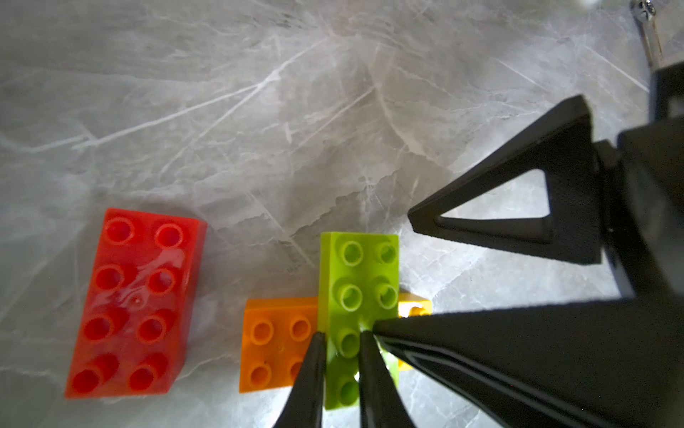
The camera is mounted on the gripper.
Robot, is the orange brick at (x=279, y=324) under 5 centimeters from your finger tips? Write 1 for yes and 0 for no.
1
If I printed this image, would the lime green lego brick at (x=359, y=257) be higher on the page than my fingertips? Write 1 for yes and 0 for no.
1.
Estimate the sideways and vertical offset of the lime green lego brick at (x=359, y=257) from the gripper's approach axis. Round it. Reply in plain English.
To line the gripper up with the lime green lego brick at (x=359, y=257) in its own frame, it should move 1 centimeter right and 3 centimeters up.
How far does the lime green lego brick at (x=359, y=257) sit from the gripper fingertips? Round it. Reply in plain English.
Right now, the lime green lego brick at (x=359, y=257) is 3 centimeters from the gripper tips.
